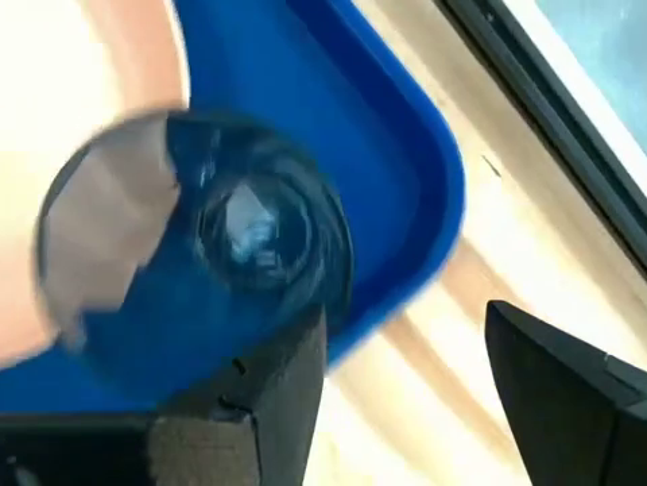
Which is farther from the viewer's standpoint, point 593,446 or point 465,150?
point 465,150

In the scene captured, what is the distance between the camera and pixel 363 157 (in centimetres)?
23.0

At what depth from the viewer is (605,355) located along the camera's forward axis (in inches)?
2.78

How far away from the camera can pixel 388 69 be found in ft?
0.69

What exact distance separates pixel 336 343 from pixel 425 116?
0.12 metres

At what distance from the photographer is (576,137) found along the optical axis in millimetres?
214

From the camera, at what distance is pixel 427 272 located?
22.1 centimetres

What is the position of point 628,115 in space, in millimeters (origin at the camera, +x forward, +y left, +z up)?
(869, -655, 274)

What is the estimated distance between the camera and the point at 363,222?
0.23 m

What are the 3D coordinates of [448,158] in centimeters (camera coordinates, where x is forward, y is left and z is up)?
(21.6, -6.3, 4.3)

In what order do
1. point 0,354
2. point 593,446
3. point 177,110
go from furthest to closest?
1. point 0,354
2. point 177,110
3. point 593,446

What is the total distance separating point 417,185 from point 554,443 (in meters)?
0.17

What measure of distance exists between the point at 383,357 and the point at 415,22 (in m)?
0.18

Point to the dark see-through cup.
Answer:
(193, 243)

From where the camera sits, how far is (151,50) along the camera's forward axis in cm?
21.9

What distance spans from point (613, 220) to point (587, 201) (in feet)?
0.06

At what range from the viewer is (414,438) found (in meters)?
0.25

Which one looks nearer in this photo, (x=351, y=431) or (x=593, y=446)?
(x=593, y=446)
